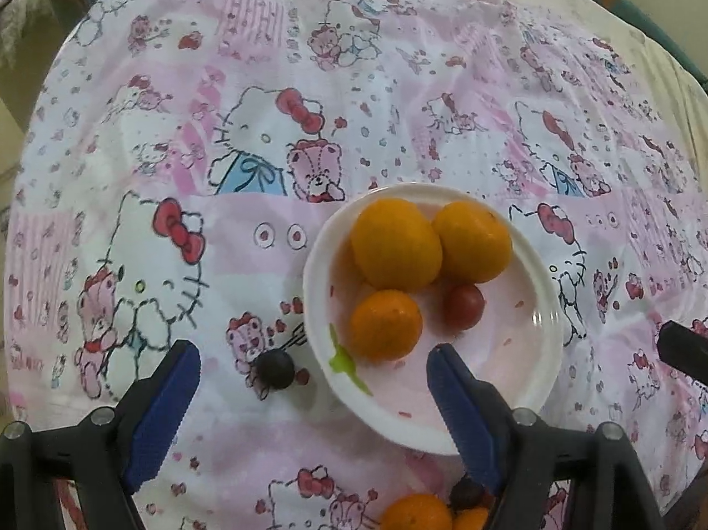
Measured across, the orange at <394, 242> comes to 53 mm.
Seen from the camera, of the pink plate and the cloth at <255, 69> the further one is the cloth.
The estimated depth of the orange at <394, 242> from the camera is 198 mm.
